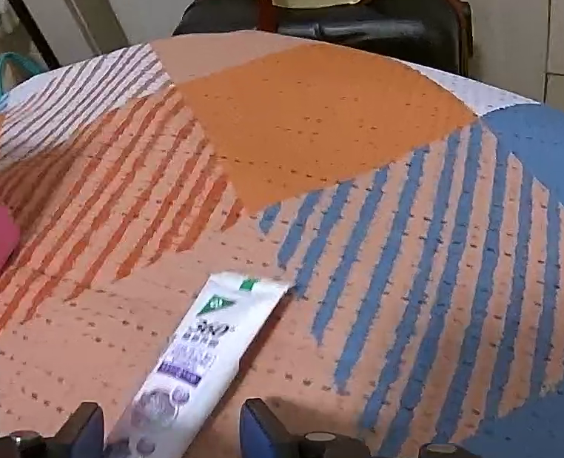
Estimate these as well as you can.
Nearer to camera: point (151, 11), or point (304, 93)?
point (304, 93)

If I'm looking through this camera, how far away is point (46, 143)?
30.5 cm

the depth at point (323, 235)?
21.5 cm

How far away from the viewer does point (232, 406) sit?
16.9 cm

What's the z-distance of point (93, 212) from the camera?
24.8 cm

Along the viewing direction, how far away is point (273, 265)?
20.8 cm

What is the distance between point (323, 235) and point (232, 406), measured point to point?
7.7 cm

